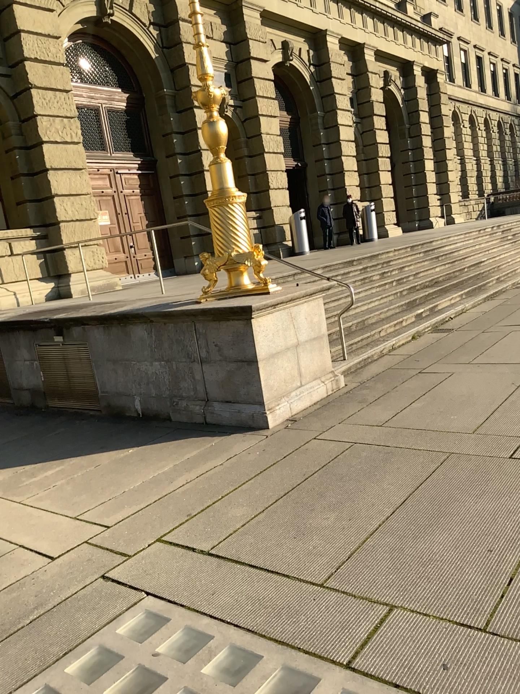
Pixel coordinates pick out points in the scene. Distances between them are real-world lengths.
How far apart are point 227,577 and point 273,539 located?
38 cm

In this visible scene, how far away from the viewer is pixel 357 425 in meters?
4.72

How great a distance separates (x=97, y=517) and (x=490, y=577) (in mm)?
2403

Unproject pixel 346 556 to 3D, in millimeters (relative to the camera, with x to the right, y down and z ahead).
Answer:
(433, 1065, 2840)

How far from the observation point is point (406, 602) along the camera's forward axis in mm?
2414

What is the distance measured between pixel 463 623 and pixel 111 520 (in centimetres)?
226

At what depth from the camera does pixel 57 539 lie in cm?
351

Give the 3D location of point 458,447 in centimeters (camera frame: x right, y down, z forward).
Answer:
(138, 75, 399)

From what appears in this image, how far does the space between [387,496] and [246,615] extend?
123cm

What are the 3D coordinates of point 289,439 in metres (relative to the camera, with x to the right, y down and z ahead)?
(0.25, 0.80, 4.65)

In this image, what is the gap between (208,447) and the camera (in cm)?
478

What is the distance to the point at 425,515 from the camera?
310 cm

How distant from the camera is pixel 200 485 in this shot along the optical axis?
13.3ft

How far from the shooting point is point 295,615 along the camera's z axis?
2461 mm

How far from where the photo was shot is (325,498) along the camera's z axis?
3.52 metres

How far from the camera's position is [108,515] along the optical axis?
3758mm
